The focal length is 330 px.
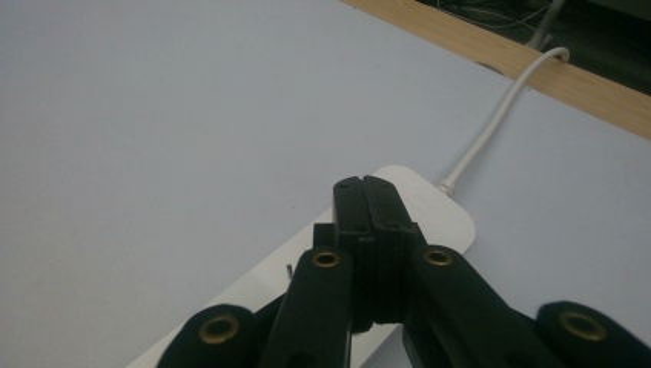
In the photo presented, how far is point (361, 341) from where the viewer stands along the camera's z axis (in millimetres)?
141

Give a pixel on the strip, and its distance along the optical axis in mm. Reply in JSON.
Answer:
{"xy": [430, 204], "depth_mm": 184}

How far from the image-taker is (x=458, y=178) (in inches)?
8.79

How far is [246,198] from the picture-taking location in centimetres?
22.1

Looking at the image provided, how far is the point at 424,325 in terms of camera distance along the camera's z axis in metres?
0.07

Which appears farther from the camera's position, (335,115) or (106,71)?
(106,71)

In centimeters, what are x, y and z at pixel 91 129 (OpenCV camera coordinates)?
(-17.9, -4.3, 25.4)

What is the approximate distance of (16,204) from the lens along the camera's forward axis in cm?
21.6

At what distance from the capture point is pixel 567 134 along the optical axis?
0.839ft

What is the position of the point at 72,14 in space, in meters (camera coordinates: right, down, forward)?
(-0.262, -0.178, 0.345)

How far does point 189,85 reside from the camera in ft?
0.93

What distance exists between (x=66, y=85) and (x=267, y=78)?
172 mm

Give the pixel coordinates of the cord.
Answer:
(493, 126)

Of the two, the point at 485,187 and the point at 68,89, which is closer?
the point at 485,187

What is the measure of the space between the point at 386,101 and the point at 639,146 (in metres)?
0.19

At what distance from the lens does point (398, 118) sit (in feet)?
0.86

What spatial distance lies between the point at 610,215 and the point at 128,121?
35.1 centimetres

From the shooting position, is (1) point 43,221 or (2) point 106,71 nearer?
(1) point 43,221

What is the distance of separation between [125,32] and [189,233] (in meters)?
0.25
